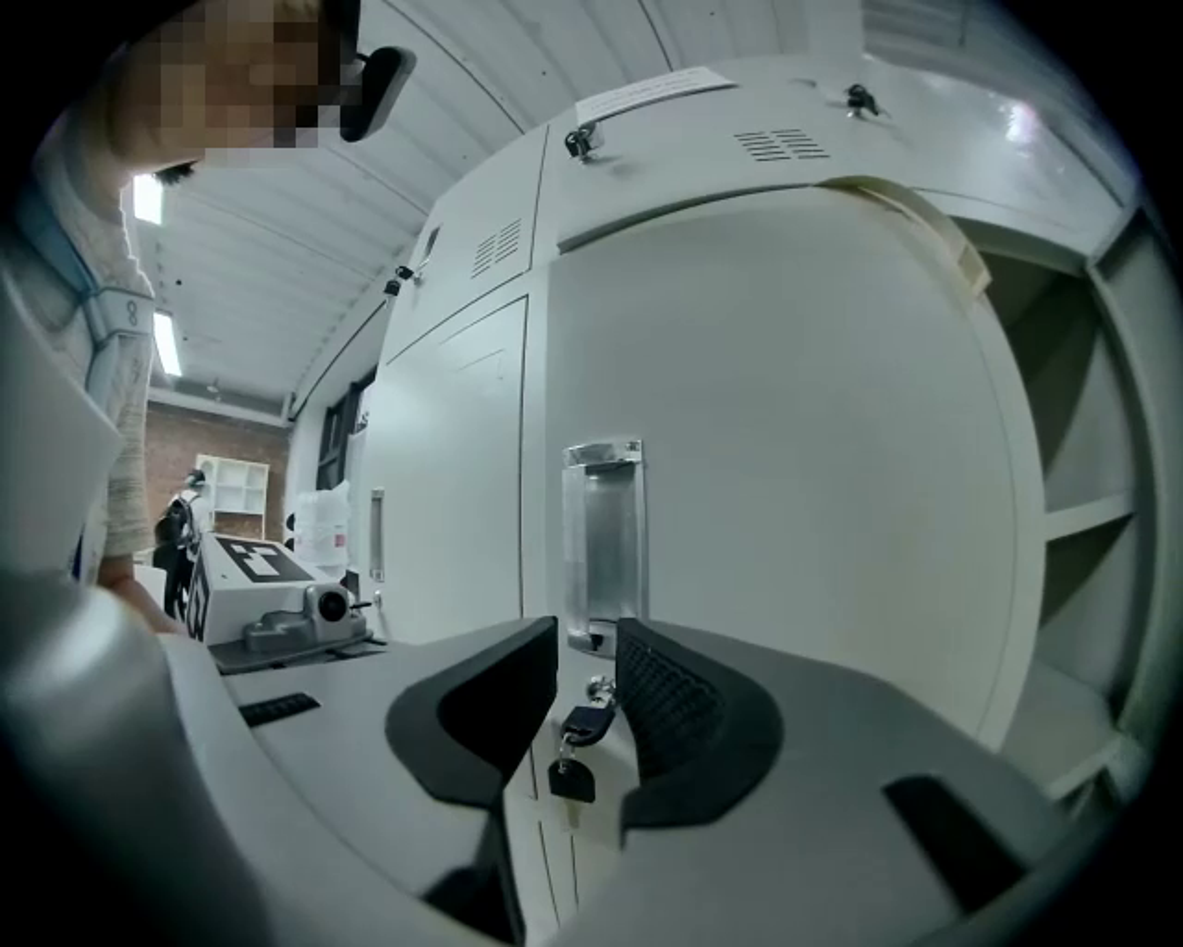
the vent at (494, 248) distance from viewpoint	24.2 cm
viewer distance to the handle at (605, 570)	13.5 cm
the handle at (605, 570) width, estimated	4.2 cm
